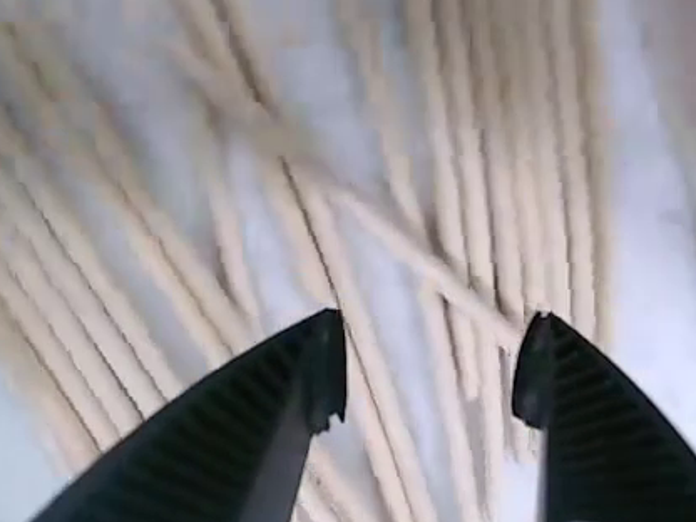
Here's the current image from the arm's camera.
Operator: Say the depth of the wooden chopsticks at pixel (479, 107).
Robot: 184mm
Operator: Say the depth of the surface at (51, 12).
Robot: 165mm
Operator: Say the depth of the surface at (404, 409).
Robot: 195mm
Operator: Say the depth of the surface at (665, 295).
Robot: 201mm
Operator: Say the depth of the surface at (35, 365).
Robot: 179mm
